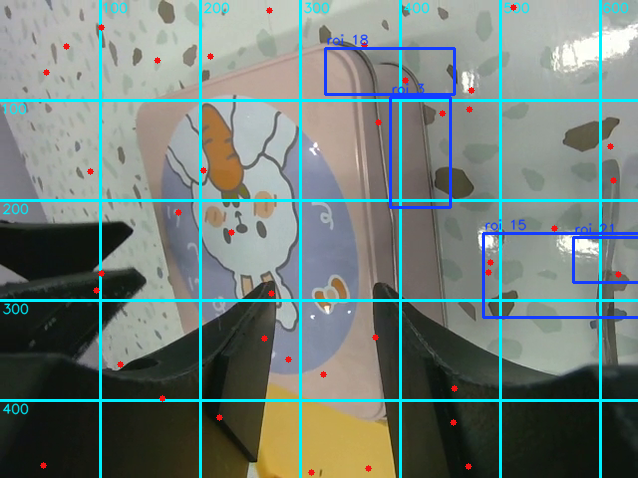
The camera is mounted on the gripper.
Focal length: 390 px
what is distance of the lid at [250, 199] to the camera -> Approximately 21 cm
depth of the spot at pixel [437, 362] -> Approximately 7 cm
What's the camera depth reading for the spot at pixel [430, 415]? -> Approximately 7 cm
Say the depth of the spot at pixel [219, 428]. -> Approximately 7 cm
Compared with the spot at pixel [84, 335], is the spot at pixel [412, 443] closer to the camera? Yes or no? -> Yes
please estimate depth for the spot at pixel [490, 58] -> Approximately 17 cm
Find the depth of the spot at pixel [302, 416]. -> Approximately 36 cm
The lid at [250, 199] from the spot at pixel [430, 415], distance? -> Approximately 16 cm
